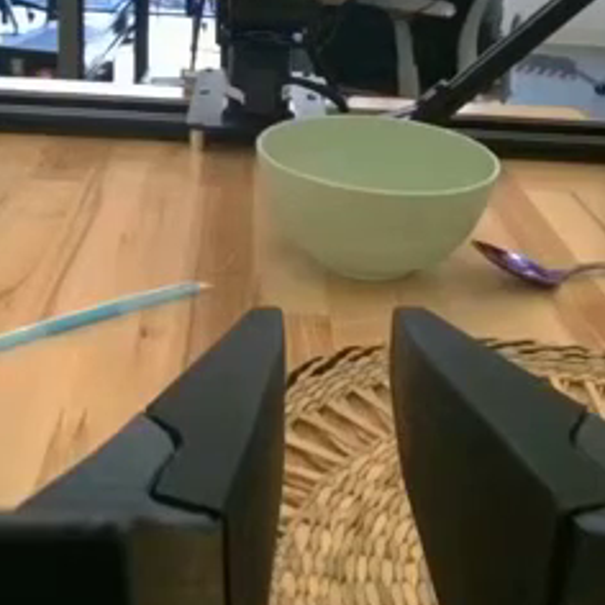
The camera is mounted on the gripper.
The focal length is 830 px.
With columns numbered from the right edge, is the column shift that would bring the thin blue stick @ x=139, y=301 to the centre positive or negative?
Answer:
Negative
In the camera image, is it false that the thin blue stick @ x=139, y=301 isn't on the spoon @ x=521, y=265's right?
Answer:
No
